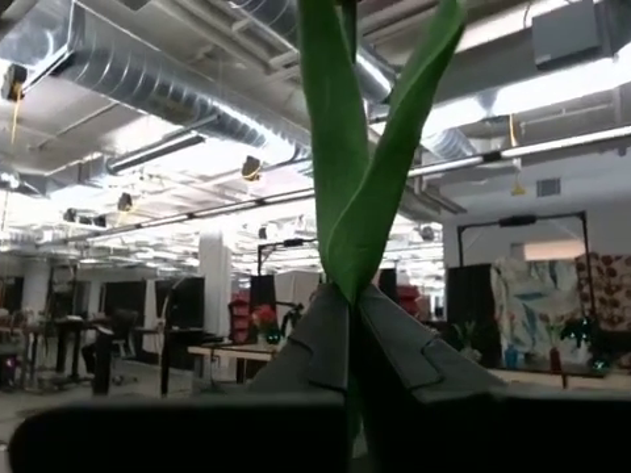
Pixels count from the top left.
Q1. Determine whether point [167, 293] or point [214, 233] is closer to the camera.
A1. point [167, 293]

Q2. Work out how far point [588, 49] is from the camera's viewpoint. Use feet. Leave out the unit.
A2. 8.3

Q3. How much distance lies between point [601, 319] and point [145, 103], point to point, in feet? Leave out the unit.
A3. 11.1

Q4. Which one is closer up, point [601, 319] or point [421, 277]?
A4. point [601, 319]

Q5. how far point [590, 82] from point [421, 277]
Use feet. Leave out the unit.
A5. 10.0

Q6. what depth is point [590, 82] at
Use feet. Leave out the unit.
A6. 9.3

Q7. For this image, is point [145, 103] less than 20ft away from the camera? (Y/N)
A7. Y.

